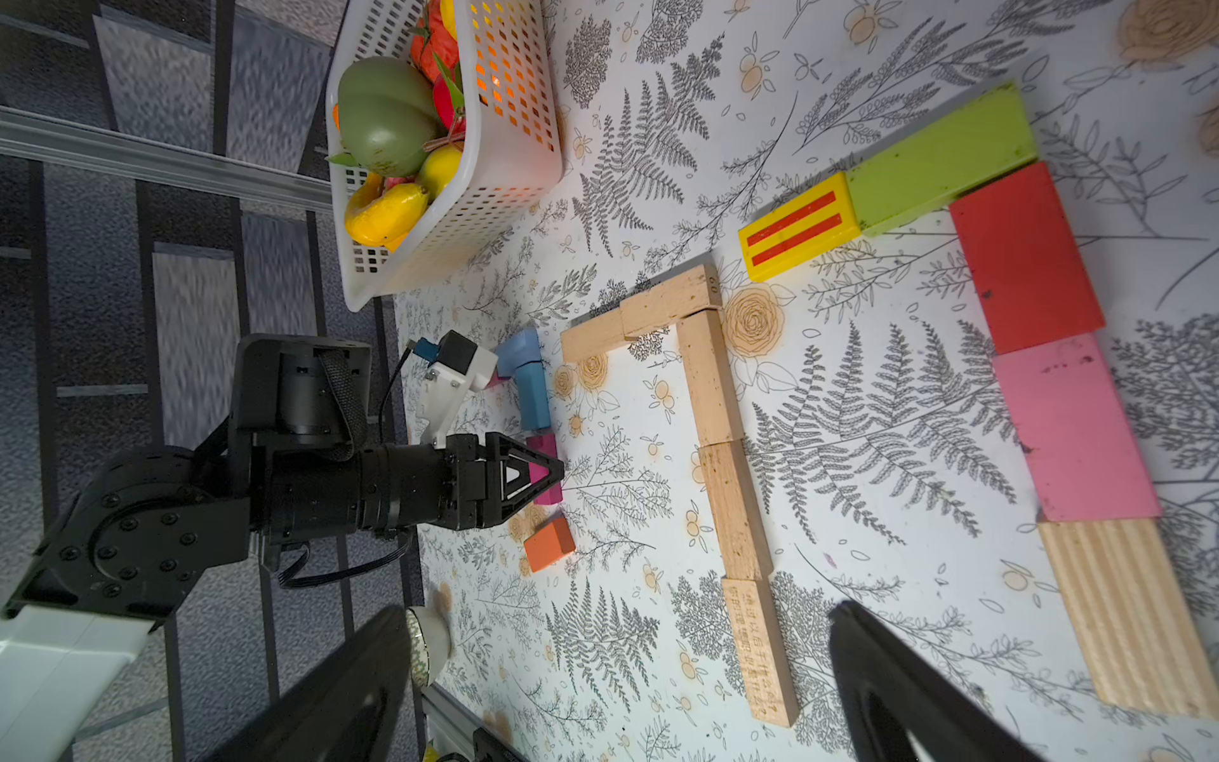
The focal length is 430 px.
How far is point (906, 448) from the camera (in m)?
0.202
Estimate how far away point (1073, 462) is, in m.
0.154
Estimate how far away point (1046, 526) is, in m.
0.161
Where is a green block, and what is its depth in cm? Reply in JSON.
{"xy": [979, 144], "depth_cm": 16.8}
